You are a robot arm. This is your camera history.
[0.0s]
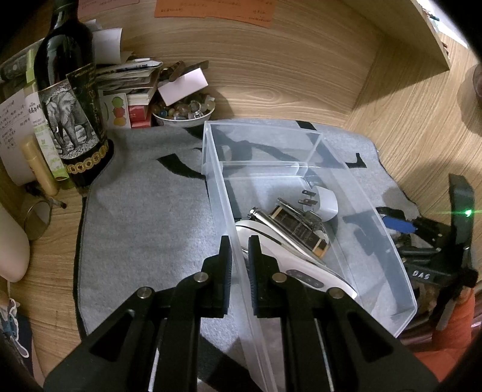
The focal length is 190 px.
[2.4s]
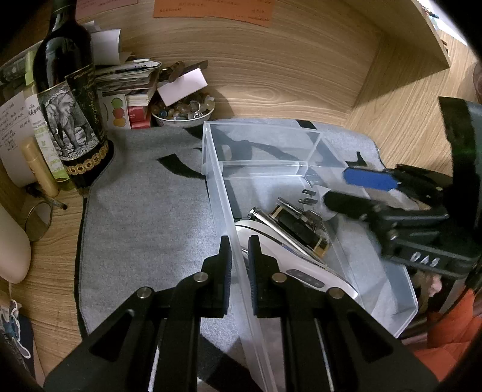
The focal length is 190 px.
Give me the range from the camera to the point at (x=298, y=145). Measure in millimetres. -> 234
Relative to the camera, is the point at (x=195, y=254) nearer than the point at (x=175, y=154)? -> yes
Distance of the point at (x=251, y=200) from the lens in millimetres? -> 225
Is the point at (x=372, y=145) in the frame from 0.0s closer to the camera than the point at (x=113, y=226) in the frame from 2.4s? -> no
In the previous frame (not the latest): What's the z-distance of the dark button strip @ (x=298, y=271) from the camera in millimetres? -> 145
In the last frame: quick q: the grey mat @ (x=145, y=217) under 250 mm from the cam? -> yes
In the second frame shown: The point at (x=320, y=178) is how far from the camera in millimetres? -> 241
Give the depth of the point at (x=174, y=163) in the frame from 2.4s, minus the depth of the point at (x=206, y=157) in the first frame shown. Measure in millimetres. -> 31
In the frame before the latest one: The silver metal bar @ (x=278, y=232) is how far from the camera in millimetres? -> 170
